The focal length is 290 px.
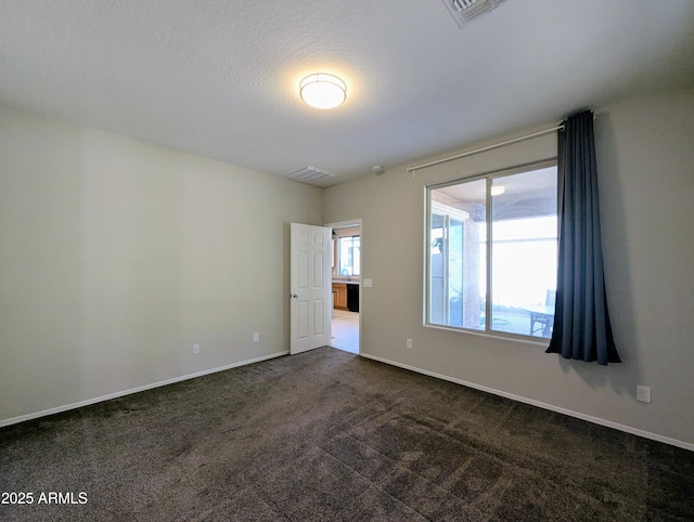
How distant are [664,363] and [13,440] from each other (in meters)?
5.12

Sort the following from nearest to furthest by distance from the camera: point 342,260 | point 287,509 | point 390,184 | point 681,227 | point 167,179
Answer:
point 287,509 < point 681,227 < point 167,179 < point 390,184 < point 342,260

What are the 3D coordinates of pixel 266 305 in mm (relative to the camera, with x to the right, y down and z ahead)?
(-1213, 676, 4328)

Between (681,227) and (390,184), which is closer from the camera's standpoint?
(681,227)

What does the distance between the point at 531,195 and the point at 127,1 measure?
355cm

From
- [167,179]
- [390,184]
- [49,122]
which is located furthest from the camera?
[390,184]

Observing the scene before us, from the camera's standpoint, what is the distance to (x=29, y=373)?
257 cm

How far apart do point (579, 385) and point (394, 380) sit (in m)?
1.79

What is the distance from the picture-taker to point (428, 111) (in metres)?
2.60

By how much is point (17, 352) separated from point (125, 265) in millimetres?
1066

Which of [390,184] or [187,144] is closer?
[187,144]

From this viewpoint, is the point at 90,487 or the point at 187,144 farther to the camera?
the point at 187,144

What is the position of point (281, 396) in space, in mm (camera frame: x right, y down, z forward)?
(-689, 1430, 3029)

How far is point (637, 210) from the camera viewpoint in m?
2.38

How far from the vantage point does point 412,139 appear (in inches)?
125

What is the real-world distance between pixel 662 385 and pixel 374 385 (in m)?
2.45

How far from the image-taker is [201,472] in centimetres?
190

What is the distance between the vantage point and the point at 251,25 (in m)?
1.70

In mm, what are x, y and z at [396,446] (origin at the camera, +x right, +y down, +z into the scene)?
(374, 1409, 2184)

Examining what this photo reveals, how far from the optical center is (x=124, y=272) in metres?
3.09

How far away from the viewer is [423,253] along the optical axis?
3746 mm

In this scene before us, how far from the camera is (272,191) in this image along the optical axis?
4.42 meters

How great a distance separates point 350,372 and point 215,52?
349 cm
